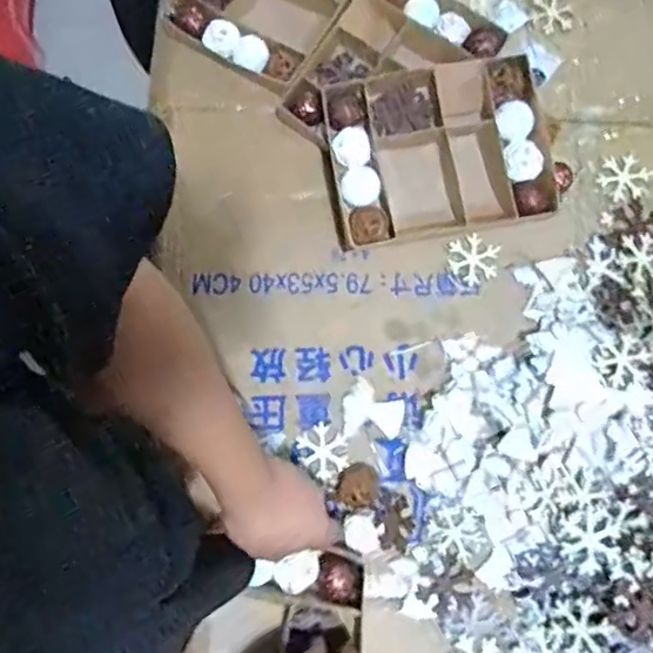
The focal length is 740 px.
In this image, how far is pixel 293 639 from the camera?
68.0cm

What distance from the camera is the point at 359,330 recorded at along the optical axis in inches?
29.89

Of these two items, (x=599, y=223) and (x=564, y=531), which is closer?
(x=564, y=531)

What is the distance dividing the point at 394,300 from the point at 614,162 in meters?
0.277

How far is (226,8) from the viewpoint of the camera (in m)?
0.795

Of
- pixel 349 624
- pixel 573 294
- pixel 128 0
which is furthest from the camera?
pixel 128 0

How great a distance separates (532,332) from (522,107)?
22.4cm

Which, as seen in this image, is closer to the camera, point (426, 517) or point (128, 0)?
point (426, 517)

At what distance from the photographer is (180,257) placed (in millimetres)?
778

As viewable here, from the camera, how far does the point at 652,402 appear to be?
2.370 feet

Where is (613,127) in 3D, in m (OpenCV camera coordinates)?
(0.306, -0.215, 0.790)

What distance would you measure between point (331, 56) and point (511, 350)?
36.6 centimetres

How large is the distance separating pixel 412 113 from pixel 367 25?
0.427ft

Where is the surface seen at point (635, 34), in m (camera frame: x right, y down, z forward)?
(0.336, -0.320, 0.800)

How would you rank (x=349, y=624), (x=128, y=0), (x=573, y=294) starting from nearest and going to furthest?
(x=349, y=624)
(x=573, y=294)
(x=128, y=0)

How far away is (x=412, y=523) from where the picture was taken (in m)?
0.723

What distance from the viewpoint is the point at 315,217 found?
0.775 metres

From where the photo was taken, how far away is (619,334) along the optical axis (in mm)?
742

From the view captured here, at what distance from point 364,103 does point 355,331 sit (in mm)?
229

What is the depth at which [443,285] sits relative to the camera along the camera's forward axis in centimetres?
76.9

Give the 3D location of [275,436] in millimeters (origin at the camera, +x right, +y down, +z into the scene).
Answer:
(-52, 107, 741)

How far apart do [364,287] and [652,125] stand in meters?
0.355
